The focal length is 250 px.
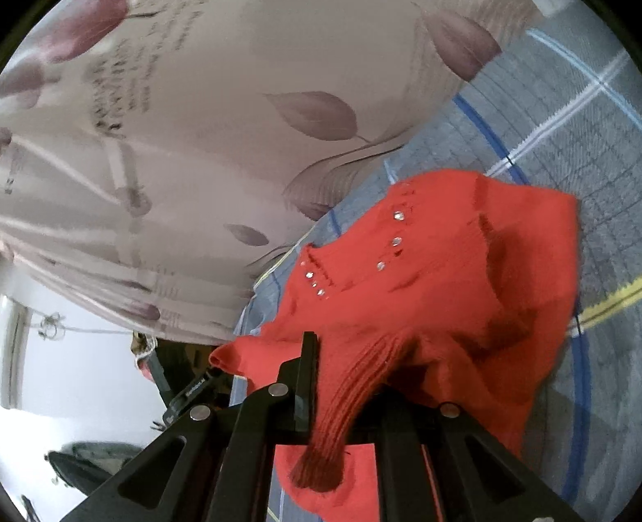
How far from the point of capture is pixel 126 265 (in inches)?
19.73

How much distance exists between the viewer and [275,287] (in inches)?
19.16

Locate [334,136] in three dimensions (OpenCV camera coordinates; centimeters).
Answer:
(1.4, -12.6, 23.3)

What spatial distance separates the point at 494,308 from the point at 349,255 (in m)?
0.193

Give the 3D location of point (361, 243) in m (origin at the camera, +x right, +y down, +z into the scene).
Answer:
(0.040, -0.018, 0.252)

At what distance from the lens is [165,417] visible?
10.28 inches

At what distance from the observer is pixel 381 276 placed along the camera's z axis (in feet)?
0.659

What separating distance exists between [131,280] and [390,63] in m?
0.783

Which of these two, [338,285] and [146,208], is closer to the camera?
[338,285]

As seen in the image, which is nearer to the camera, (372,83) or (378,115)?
(372,83)

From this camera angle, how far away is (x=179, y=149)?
0.241 meters

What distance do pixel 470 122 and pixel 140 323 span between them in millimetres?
1369

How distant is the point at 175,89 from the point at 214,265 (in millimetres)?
426

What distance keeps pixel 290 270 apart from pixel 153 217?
0.276 meters

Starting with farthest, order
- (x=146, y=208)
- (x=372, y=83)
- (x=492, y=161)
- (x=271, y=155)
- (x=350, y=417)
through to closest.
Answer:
1. (x=146, y=208)
2. (x=271, y=155)
3. (x=372, y=83)
4. (x=492, y=161)
5. (x=350, y=417)

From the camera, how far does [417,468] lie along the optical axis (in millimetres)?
42

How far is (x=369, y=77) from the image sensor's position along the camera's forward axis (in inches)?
6.81

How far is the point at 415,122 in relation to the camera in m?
0.211

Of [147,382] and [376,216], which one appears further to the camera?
[147,382]

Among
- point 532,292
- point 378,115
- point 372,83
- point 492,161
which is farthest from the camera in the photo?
point 378,115

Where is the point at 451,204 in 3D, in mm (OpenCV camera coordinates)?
(87, -39, 151)

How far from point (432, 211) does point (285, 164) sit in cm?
17.9

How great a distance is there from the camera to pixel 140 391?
1.204m
